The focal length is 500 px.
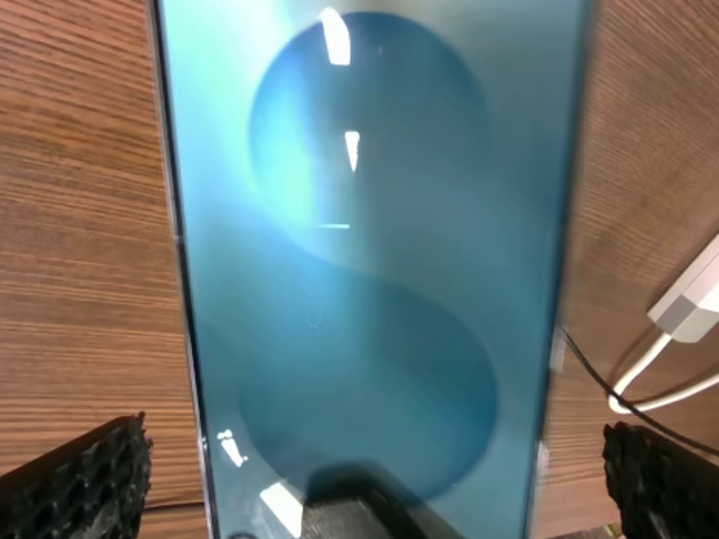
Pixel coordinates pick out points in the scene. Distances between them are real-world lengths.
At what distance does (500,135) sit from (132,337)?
0.199 meters

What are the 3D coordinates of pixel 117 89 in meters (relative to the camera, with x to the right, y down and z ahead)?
(-0.078, -0.058, 0.165)

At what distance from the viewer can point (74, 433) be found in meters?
0.252

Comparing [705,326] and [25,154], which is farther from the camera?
[705,326]

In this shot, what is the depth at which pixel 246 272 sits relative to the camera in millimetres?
90

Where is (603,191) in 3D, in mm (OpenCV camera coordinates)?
(132, -43, 263)

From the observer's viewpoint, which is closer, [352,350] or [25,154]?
[352,350]

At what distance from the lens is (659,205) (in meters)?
0.286

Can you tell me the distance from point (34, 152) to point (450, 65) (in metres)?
0.153

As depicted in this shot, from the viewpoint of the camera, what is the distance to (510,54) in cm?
7.4

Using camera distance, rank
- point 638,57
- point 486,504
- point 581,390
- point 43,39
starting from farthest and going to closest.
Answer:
point 581,390
point 638,57
point 43,39
point 486,504

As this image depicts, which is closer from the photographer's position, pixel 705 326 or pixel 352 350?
pixel 352 350

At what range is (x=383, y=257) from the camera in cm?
8.6

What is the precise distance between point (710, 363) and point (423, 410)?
0.485m

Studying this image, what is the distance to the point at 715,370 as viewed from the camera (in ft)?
1.533

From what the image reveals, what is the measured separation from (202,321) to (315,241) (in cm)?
2.7

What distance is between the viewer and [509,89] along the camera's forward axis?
0.075 meters

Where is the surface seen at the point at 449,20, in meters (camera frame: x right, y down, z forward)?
(0.013, -0.037, 0.073)

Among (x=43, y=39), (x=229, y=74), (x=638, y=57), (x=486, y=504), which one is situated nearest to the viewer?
(x=229, y=74)

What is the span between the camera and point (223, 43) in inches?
3.08

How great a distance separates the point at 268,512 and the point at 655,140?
25.7 centimetres

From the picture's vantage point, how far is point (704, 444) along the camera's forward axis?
61.4 centimetres

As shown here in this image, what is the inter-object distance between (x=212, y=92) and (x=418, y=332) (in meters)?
0.053
